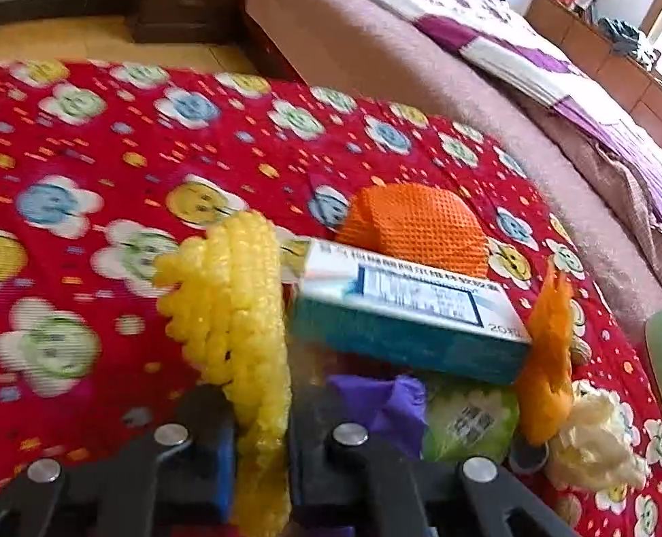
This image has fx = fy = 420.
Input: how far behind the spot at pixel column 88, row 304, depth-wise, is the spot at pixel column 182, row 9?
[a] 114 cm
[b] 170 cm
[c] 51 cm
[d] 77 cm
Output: [a] 114 cm
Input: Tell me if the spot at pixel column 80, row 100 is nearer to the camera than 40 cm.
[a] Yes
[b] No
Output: [a] Yes
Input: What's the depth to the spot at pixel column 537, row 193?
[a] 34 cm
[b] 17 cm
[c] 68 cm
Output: [a] 34 cm
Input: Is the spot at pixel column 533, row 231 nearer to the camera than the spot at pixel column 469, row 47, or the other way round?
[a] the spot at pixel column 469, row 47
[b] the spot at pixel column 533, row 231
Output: [b] the spot at pixel column 533, row 231
